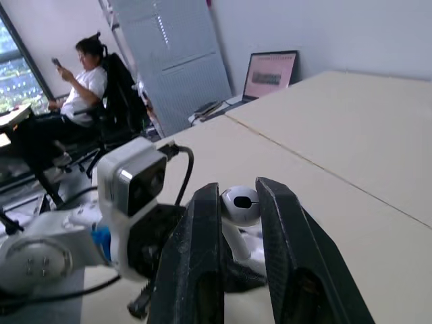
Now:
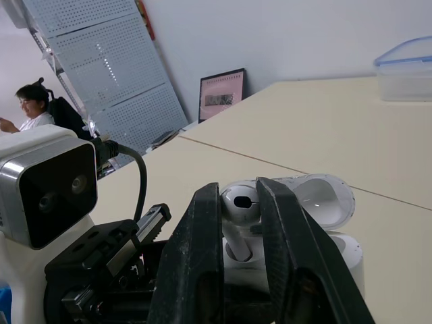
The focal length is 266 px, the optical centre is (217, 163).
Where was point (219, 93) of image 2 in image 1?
[268, 72]
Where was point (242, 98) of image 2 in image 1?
[291, 81]
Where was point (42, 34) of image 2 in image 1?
out of view
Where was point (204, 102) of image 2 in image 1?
[251, 78]
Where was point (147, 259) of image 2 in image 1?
hidden
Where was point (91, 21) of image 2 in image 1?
out of view
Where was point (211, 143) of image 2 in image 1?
[252, 127]
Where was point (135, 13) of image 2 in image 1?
out of view
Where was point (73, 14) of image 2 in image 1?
out of view
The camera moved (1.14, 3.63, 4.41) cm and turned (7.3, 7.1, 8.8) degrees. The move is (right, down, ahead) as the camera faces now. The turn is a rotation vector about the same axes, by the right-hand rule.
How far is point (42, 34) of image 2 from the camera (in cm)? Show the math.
In image 1: out of view, so can't triangulate
Depth by eye: about 106.7 cm
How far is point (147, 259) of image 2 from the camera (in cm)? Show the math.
In image 1: hidden, so can't triangulate
Depth by eye: about 13.9 cm
